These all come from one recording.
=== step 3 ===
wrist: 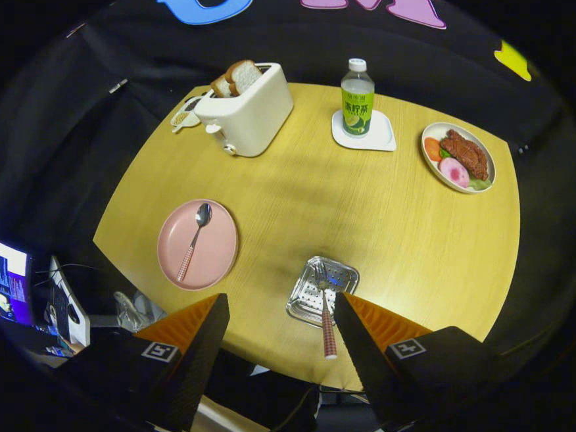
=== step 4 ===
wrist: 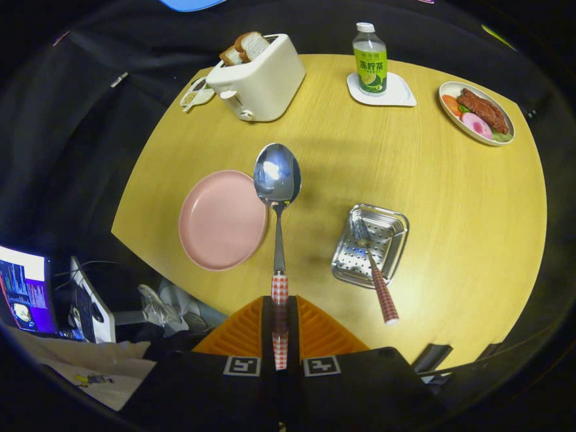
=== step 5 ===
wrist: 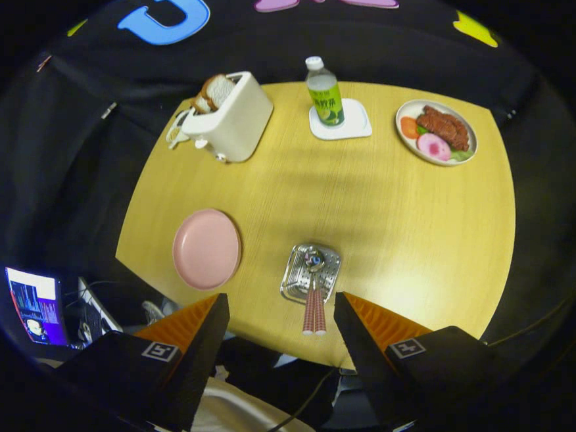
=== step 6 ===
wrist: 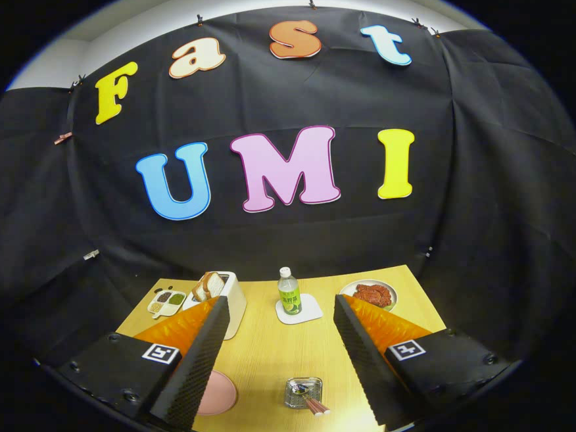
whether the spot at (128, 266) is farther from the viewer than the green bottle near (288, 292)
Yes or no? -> yes
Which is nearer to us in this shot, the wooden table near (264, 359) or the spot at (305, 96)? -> the wooden table near (264, 359)
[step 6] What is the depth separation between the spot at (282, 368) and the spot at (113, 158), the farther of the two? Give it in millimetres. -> 269 mm
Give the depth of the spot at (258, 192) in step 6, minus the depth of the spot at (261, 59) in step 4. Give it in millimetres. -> 485 mm
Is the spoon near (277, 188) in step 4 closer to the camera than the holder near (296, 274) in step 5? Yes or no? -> yes
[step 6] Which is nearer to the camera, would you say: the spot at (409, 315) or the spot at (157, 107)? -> the spot at (409, 315)
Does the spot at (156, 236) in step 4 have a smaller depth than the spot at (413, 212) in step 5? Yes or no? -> no
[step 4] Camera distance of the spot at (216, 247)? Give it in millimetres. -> 399 mm
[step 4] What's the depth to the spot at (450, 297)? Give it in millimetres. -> 248 mm
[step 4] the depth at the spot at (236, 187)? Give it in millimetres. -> 413 mm
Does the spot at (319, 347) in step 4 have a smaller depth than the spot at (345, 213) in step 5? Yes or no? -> yes
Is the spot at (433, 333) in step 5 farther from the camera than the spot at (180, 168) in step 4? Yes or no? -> no
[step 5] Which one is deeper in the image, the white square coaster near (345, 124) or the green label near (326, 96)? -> the white square coaster
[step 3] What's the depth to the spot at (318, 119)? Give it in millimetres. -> 478 mm
